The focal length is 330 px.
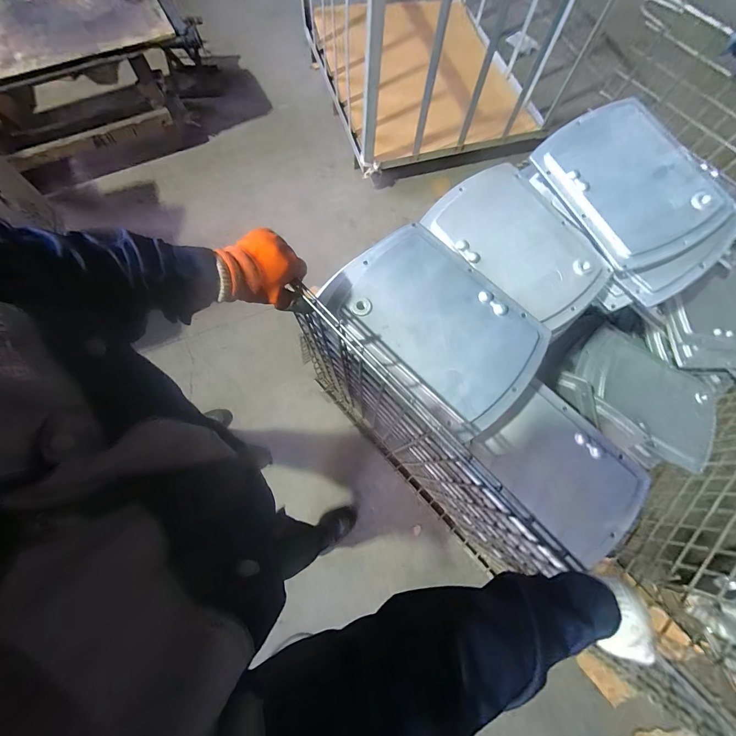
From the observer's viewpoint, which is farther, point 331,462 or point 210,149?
point 210,149

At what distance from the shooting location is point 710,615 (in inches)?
22.36

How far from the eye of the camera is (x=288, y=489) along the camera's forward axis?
4.075 feet

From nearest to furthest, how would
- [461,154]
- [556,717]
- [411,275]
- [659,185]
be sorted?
[411,275]
[659,185]
[556,717]
[461,154]

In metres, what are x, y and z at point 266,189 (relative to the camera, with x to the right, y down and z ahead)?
(-0.537, -0.944, 1.755)

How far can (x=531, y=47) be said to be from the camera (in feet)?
6.329

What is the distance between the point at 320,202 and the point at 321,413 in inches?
45.15

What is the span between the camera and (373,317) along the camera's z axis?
0.594 meters

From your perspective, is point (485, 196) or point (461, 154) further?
point (461, 154)

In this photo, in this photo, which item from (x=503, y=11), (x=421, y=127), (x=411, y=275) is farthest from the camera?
(x=503, y=11)

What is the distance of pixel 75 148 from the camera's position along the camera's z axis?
169.3 cm

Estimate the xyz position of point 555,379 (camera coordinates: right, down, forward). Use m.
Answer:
(0.475, 0.029, 0.839)

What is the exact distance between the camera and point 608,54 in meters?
1.702

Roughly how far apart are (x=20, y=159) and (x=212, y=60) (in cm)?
122.8

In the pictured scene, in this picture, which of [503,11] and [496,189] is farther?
[503,11]

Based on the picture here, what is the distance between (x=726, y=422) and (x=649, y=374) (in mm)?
286

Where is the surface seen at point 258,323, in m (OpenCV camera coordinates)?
(-0.499, -0.205, 1.515)

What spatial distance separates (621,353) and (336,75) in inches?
79.58

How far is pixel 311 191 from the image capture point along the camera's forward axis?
69.04 inches

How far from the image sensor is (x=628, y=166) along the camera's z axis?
27.64 inches

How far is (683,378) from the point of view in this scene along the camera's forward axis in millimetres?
961

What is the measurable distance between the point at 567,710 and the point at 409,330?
5.114 ft

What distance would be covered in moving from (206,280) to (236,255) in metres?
0.056
